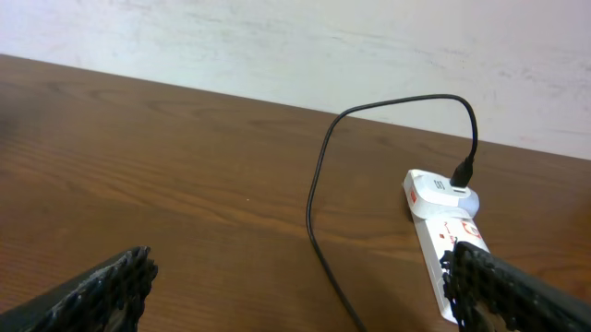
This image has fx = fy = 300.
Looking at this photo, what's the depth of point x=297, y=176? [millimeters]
401 mm
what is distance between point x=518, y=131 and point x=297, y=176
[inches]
19.1 in
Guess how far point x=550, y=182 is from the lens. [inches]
18.7 in
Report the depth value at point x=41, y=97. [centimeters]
51.6 cm
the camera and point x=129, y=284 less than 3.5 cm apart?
No
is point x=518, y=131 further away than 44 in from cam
No
